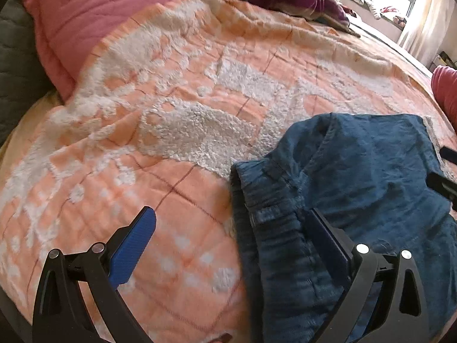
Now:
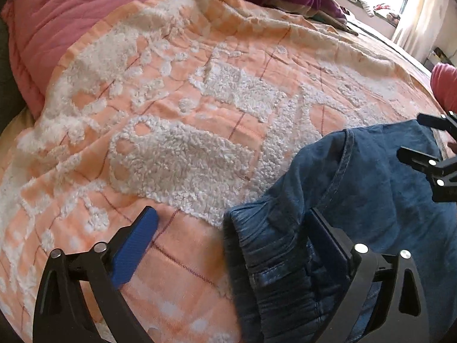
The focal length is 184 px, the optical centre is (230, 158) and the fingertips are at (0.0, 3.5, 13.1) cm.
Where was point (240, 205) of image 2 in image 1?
[243, 161]
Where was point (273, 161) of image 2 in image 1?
[271, 135]
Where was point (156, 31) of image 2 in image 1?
[176, 31]
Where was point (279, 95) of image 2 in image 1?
[278, 87]
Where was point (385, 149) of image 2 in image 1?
[369, 132]
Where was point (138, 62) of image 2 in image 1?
[161, 56]
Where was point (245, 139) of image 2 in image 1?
[249, 117]
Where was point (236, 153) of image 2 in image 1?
[242, 127]
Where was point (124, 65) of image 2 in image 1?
[150, 57]
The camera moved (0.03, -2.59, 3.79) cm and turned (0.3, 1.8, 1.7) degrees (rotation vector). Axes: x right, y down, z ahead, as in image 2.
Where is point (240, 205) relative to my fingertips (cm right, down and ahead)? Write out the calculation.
Same point in image 1: (243, 161)
Lens distortion: small
Without the rotation = (243, 161) rotated by (-0.3, -1.8, -1.7) degrees = (237, 162)
Shift in y = 162 - 205 = -43 px
Pixels from centre = 162 - 158 = 4 px
Depth = (focal length * move down - pixels from centre * move ahead) / shift = (184 * (-2.59) - 4 * 3.79) / (-43) = (-476.56 - 15.16) / (-43) = -491.72 / (-43) = 11.4 cm
Right of the camera = (x - centre x) * depth / focal length = (240 - 230) * 11.4 / 184 = 0.6 cm
Down from the camera = (y - centre y) * depth / focal length = (205 - 158) * 11.4 / 184 = 2.9 cm
Offset = (right, down, depth) - fingertips = (0.6, 2.9, 11.4) - (0.0, 3.5, 13.1) = (0.6, -0.6, -1.7) cm
Would the fingertips close on that exact spot? yes
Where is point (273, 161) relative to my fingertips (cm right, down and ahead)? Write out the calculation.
Same point in image 1: (271, 135)
Lens distortion: small
Without the rotation = (271, 135) rotated by (-0.3, -1.8, -1.7) degrees = (264, 135)
Shift in y = 135 - 161 = -26 px
Pixels from centre = 135 - 158 = -23 px
Depth = (focal length * move down - pixels from centre * move ahead) / shift = (184 * (-2.59) - (-23) * 3.79) / (-26) = (-476.56 - (-87.17)) / (-26) = -389.39 / (-26) = 15.0 cm
Right of the camera = (x - centre x) * depth / focal length = (273 - 230) * 15.0 / 184 = 3.5 cm
Down from the camera = (y - centre y) * depth / focal length = (161 - 158) * 15.0 / 184 = 0.2 cm
Offset = (right, down, depth) - fingertips = (3.5, 0.2, 15.0) - (0.0, 3.5, 13.1) = (3.5, -3.3, 1.9) cm
Would the fingertips close on that exact spot? no
